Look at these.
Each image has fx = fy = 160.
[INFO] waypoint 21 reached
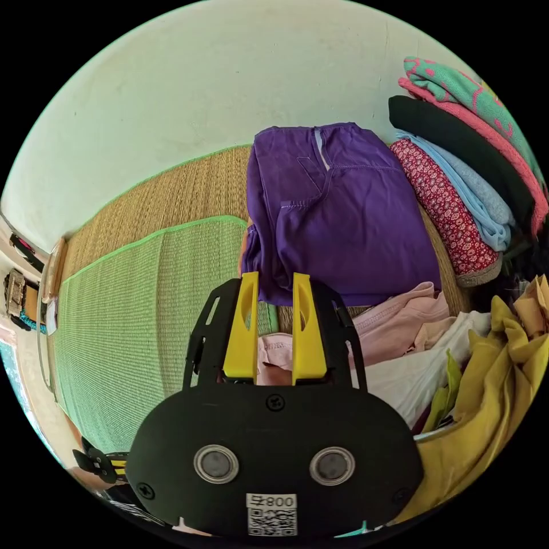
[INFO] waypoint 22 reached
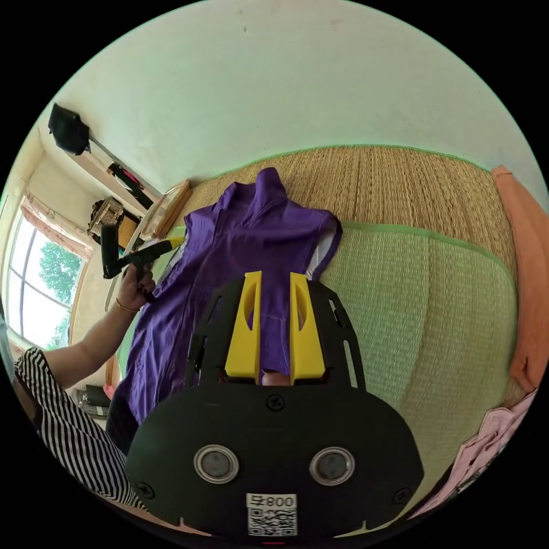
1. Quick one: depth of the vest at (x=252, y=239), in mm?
It's about 292 mm away.
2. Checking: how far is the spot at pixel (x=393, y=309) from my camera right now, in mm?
Roughly 172 mm from the viewpoint.
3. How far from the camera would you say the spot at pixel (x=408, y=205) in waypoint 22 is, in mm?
202 mm, roughly.
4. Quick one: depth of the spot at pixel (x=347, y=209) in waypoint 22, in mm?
The depth is 257 mm.
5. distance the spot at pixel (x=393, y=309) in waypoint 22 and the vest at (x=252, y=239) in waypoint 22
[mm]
About 256 mm apart.
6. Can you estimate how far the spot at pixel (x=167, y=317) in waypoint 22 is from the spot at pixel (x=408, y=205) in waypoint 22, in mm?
596 mm
